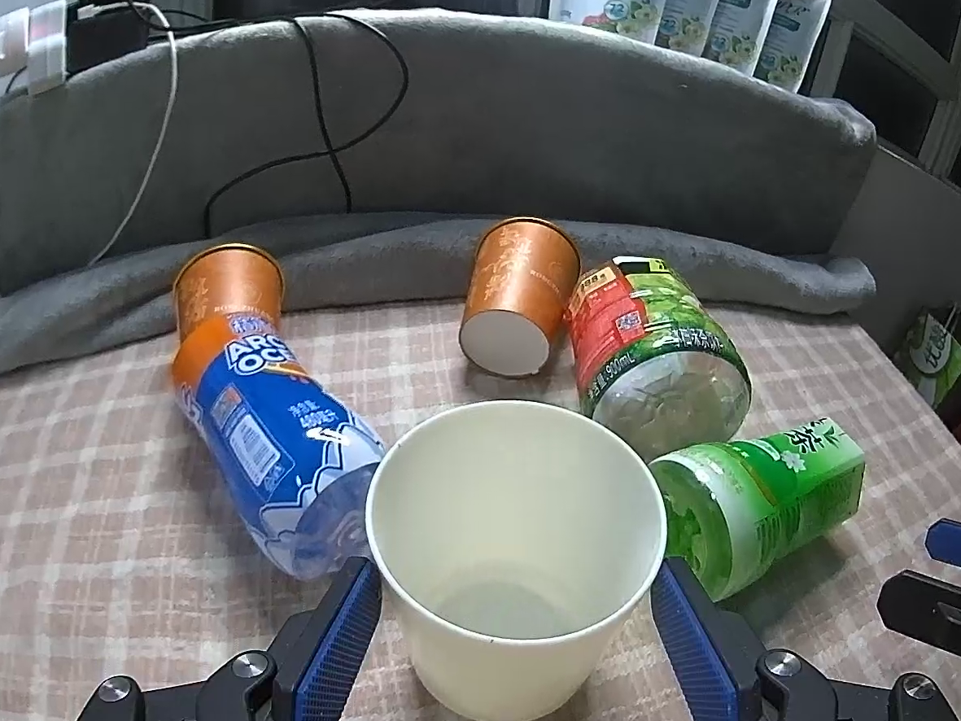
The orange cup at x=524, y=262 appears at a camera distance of 27.9 centimeters.
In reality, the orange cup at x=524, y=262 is 5.6 centimeters wide.
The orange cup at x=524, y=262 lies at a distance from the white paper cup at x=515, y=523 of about 17.0 centimeters.
